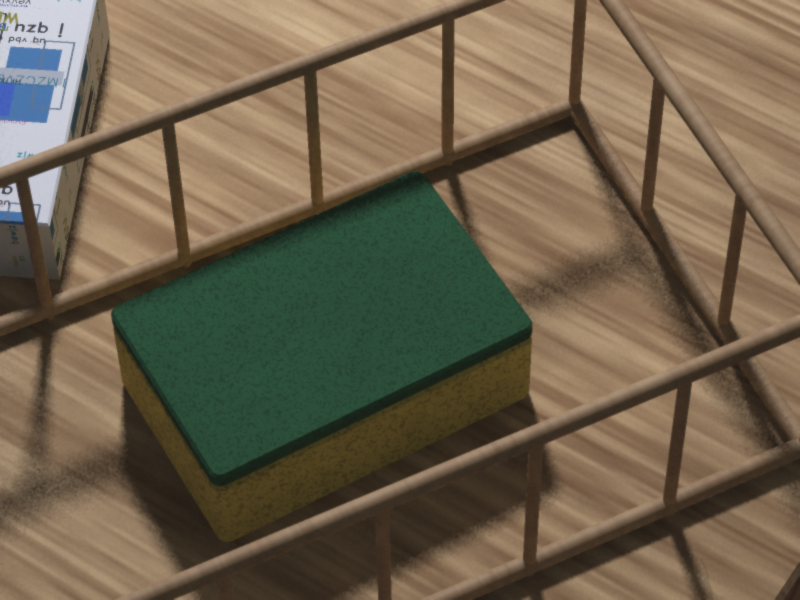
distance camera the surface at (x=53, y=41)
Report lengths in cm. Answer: 90.3 cm.
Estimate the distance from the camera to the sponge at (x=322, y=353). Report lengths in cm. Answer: 81.8 cm.
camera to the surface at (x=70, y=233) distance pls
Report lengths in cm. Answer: 89.5 cm.
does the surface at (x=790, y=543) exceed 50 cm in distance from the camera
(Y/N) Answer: Y.
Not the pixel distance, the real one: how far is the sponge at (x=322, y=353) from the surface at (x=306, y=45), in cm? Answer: 16.2 cm.
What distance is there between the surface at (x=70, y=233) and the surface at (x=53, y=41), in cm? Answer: 6.5 cm.
